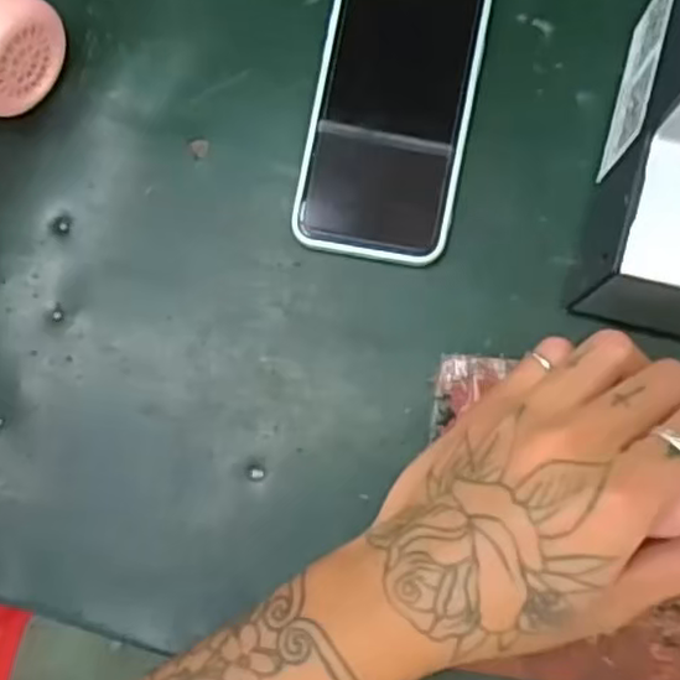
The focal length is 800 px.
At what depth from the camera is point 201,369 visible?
39.0 centimetres

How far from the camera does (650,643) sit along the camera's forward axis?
0.323 m

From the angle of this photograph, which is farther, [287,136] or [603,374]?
[287,136]

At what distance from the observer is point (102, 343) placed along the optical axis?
15.53 inches

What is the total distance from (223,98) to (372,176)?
86 mm

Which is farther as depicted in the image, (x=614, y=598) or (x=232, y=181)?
(x=232, y=181)

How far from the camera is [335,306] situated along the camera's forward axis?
0.390m

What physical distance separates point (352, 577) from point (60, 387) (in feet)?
0.599

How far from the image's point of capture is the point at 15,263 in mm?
399

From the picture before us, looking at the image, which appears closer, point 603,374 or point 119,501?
point 603,374

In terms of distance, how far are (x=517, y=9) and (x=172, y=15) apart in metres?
0.170

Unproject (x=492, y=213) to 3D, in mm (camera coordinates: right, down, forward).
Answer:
(71, -59, 388)

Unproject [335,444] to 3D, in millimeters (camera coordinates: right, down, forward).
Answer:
(-3, 50, 382)

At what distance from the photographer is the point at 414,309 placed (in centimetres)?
38.5

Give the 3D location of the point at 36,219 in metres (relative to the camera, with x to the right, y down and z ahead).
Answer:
(-0.152, -0.060, 0.401)

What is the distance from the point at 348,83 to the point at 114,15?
12.6 cm

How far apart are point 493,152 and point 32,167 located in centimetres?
22.7

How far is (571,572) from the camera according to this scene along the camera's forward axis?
268mm

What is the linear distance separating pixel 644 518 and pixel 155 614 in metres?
0.228

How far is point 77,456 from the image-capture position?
38.7cm

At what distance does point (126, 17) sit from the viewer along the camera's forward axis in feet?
1.356
